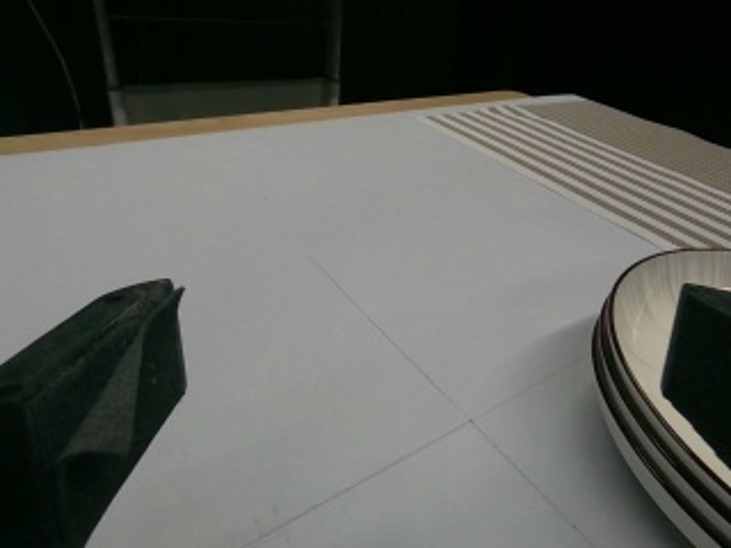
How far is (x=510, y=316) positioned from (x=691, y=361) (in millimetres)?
177

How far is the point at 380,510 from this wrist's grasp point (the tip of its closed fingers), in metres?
0.088

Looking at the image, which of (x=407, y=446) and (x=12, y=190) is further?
(x=12, y=190)

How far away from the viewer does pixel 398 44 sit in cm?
175.4

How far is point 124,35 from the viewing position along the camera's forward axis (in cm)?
145.9

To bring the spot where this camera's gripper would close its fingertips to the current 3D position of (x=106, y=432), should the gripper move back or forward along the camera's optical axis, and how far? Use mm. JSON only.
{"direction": "back", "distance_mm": 47}

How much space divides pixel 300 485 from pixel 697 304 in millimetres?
136

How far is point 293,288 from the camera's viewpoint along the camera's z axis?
0.261 metres

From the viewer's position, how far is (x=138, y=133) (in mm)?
428

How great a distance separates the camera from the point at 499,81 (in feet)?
4.042

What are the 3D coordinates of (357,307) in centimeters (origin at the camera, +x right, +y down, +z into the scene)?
(-0.4, 1.7, 25.4)

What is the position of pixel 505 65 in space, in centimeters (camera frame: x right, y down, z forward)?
(34.1, -50.7, 119.1)

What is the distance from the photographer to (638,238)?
1.122 feet

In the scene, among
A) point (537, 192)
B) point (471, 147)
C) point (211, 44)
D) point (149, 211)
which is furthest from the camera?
point (211, 44)

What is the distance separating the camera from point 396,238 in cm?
31.4

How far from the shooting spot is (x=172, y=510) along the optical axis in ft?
0.520

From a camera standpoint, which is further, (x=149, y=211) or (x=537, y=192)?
(x=537, y=192)

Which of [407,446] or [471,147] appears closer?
[407,446]

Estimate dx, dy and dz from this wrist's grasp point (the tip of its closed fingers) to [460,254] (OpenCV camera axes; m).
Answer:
(0.047, -0.020, 0.191)

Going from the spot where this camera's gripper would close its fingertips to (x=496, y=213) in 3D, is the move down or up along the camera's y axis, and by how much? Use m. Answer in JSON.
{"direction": "up", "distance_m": 0.051}

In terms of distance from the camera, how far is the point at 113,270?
0.852ft

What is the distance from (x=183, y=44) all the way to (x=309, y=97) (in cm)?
47.7

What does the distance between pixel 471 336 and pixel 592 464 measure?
0.078m

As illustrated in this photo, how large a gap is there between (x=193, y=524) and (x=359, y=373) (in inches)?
3.43

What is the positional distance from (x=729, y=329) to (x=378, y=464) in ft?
0.428

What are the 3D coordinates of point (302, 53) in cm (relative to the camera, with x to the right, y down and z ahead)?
(-22.5, -79.1, 178.0)

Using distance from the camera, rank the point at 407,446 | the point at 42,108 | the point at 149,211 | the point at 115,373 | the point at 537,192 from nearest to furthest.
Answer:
the point at 115,373 → the point at 407,446 → the point at 149,211 → the point at 537,192 → the point at 42,108
